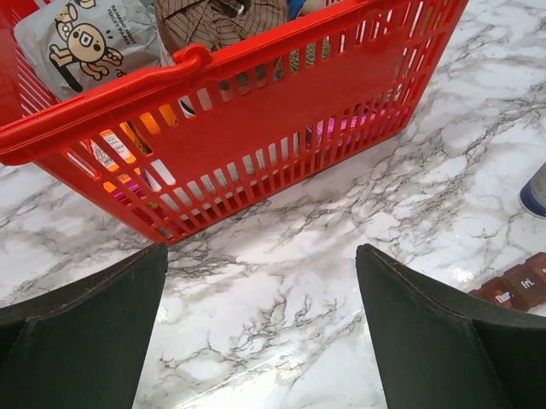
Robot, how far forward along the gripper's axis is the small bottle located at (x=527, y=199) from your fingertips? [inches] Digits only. 6.9
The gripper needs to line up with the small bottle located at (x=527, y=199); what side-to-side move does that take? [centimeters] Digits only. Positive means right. 30.3
